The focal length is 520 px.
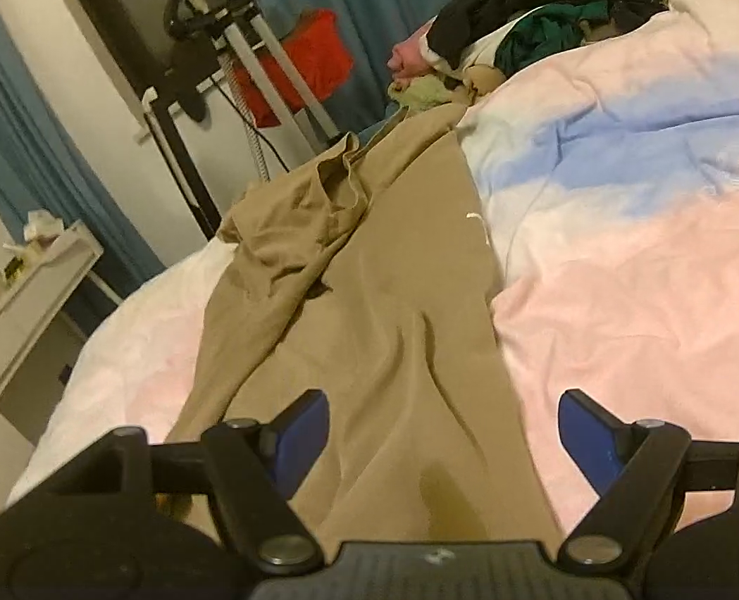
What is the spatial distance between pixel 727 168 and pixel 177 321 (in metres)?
0.588

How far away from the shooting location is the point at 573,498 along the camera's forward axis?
206 millimetres

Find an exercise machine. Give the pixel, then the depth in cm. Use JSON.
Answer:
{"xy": [221, 27], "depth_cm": 100.0}

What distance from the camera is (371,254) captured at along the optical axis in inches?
16.26

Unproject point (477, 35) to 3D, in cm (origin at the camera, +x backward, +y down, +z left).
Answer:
(-109.8, -62.2, -24.0)

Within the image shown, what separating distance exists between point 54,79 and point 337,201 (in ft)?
5.848

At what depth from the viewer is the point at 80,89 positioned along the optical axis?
1641 millimetres

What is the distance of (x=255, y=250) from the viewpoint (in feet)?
1.688

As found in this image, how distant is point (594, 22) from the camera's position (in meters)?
1.038

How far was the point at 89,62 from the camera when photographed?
1.589m

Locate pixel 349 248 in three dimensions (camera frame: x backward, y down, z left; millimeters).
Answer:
(-444, -44, 17)

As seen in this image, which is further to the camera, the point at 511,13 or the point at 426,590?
the point at 511,13

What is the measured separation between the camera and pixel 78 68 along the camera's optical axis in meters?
1.598

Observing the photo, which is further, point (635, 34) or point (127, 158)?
point (127, 158)

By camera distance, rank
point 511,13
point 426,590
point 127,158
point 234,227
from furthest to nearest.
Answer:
point 127,158
point 511,13
point 234,227
point 426,590

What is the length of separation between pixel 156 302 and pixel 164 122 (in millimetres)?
685

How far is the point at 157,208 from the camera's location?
1.915 meters

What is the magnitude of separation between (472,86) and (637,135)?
849 millimetres
